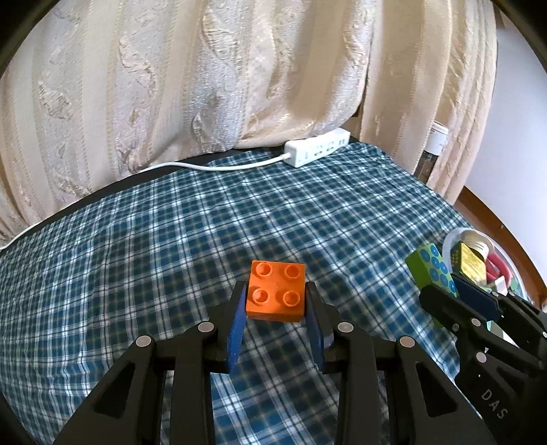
Prompt: Would the orange brick located at (276, 284) lead if the orange brick located at (276, 284) and the power strip got reeled in toward the camera together?
Response: yes

Prompt: Considering only the power strip and the orange brick located at (276, 284), is the orange brick located at (276, 284) in the background or the foreground?
Response: the foreground

